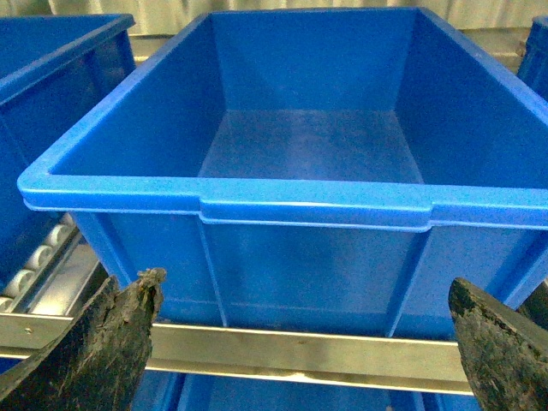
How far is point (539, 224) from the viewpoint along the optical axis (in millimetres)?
172

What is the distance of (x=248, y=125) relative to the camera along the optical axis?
60.3 cm

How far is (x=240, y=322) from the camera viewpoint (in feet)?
0.918

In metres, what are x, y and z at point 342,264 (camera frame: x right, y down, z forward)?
(0.043, 0.035, 0.218)

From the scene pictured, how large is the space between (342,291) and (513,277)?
10.7 centimetres

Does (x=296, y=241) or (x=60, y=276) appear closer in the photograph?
(x=296, y=241)

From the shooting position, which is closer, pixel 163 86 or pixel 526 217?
pixel 526 217

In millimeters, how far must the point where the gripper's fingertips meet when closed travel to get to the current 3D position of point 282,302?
163

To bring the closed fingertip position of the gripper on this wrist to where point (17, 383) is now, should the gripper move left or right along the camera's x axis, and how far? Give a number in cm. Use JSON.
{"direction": "left", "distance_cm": 5.5}

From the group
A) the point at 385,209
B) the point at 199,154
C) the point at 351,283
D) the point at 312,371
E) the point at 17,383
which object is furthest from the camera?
the point at 199,154

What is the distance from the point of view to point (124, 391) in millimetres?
84

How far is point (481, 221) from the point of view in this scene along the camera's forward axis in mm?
172

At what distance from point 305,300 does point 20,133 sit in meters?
0.343

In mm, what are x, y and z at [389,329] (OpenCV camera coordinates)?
(87, 91, 258)

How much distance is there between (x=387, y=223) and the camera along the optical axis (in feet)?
0.563

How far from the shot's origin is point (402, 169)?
489mm

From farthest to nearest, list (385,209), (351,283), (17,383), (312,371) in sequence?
(312,371)
(351,283)
(385,209)
(17,383)

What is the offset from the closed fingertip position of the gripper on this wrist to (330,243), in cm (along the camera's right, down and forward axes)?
(2.6, -0.2, 10.4)

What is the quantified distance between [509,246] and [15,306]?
16.60 inches

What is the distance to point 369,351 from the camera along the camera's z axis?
0.273 metres

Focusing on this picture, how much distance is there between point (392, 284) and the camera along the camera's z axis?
0.227m

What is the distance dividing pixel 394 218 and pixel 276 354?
0.585 feet

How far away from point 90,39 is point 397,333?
20.76 inches

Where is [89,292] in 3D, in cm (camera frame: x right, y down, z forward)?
(-19.4, 8.7, 35.6)

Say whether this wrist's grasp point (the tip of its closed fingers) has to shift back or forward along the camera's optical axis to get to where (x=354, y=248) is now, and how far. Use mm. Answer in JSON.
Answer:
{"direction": "forward", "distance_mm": 105}

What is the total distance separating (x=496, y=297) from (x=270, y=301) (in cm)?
15.6

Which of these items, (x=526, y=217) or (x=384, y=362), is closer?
(x=526, y=217)
